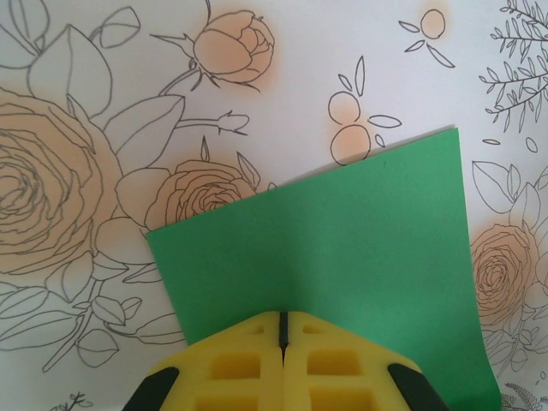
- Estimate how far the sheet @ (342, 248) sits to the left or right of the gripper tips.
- 0.017 m right
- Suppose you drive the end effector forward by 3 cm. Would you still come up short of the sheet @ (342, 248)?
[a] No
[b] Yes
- a
